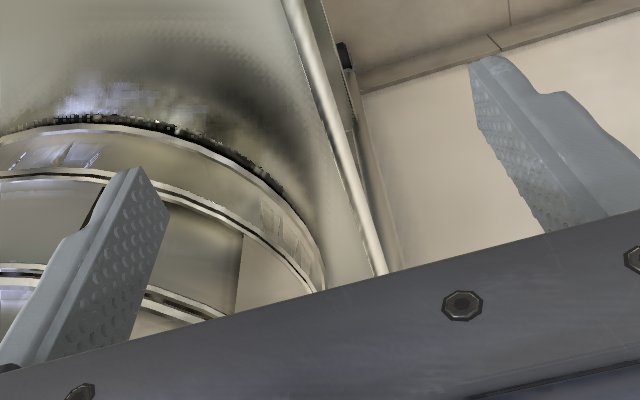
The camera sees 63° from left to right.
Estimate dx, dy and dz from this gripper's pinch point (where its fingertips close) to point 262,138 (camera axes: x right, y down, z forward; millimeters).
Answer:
(-32, -22, 167)

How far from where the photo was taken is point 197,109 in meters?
0.309

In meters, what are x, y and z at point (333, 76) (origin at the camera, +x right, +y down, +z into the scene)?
(0.020, -0.186, 0.789)

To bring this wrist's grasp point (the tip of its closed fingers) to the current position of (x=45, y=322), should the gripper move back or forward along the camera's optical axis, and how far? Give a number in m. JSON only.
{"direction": "back", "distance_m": 0.049}

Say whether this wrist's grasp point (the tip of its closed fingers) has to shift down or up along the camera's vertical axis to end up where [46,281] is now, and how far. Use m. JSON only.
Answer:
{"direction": "down", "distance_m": 0.035}

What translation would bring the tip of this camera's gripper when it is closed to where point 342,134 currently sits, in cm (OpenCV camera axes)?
(1.6, -1.8, 11.9)

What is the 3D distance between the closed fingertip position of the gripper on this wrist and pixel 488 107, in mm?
52

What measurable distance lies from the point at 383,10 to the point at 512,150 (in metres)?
0.983

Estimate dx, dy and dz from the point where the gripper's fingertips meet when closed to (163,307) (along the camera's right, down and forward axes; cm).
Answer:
(-5.9, 6.0, 5.6)

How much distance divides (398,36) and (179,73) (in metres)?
0.842

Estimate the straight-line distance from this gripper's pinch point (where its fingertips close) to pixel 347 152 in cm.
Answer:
12.6

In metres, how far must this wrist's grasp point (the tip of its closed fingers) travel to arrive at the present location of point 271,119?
0.165

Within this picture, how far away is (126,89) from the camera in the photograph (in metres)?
0.300

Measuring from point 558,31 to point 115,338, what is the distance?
104.8 centimetres

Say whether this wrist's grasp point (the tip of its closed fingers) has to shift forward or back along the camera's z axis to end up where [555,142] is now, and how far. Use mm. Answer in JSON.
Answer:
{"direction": "back", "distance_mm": 54}

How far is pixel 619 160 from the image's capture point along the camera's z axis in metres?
0.091

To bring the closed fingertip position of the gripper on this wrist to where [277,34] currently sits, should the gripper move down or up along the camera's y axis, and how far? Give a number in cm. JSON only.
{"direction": "up", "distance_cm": 7.4}

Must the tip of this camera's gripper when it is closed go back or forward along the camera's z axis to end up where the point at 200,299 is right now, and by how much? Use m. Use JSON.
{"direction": "forward", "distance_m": 0.075}

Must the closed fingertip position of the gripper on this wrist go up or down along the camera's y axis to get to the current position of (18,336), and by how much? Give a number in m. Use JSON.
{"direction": "down", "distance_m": 0.044}

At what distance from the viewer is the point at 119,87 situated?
11.78 inches
